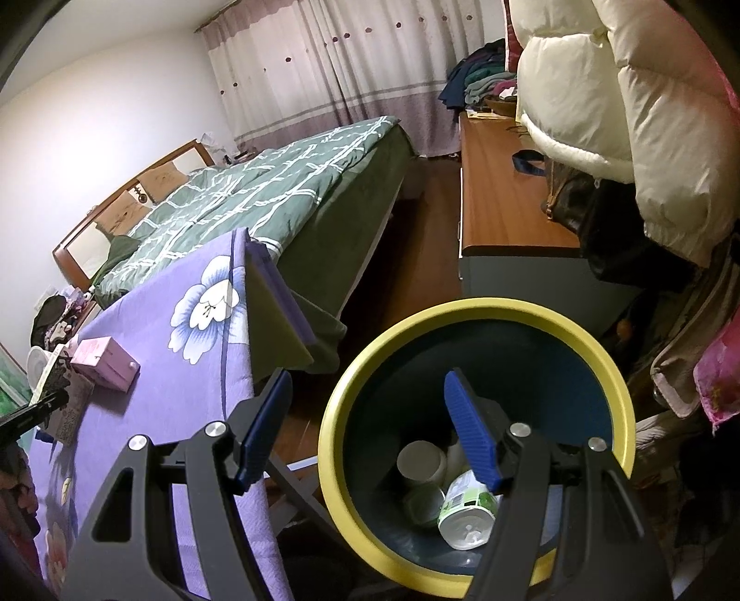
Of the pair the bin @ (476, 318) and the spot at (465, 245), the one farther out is the spot at (465, 245).
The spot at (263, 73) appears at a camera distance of 215.4 cm.
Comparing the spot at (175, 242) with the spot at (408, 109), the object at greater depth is the spot at (408, 109).
